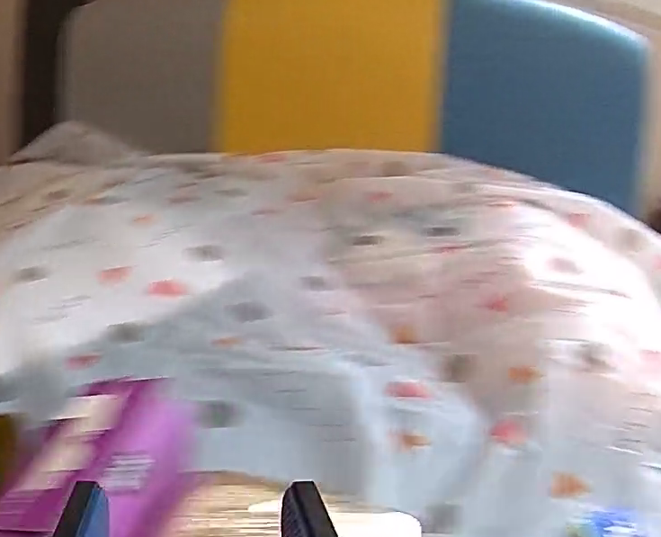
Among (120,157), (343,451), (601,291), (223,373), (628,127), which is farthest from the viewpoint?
(120,157)

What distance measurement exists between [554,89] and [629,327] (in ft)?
1.665

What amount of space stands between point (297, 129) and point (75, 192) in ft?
1.271

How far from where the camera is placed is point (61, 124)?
103.1 centimetres

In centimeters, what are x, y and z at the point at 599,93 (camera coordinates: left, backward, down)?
(-46.9, -83.1, -30.2)

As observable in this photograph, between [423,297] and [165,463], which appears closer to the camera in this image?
[165,463]

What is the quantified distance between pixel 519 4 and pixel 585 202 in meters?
0.381

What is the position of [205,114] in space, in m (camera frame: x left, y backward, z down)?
(0.215, -0.964, -0.284)

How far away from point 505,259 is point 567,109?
0.424 metres

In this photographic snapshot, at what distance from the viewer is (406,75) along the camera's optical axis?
88.6cm

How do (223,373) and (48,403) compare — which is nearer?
(48,403)

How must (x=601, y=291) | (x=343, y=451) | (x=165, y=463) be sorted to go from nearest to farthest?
(x=165, y=463)
(x=343, y=451)
(x=601, y=291)

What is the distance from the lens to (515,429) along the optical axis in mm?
393

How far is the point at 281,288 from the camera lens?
623 mm

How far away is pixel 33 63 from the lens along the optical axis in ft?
3.544

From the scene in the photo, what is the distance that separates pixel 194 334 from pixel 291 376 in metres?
0.116

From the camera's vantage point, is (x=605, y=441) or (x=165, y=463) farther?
(x=605, y=441)

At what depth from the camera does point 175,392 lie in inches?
17.06

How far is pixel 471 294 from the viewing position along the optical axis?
0.571 metres

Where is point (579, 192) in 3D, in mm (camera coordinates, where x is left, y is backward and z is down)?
(-426, -865, -137)

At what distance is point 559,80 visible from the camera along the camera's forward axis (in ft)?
2.758

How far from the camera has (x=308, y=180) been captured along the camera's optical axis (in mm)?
890

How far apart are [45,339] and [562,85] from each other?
0.851 meters
